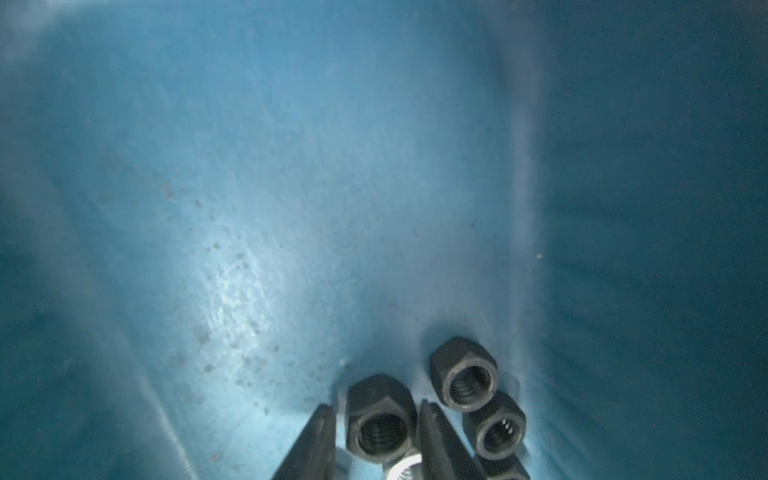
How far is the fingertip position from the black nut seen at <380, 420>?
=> Around 6 mm to the black nut seen at <380, 420>.
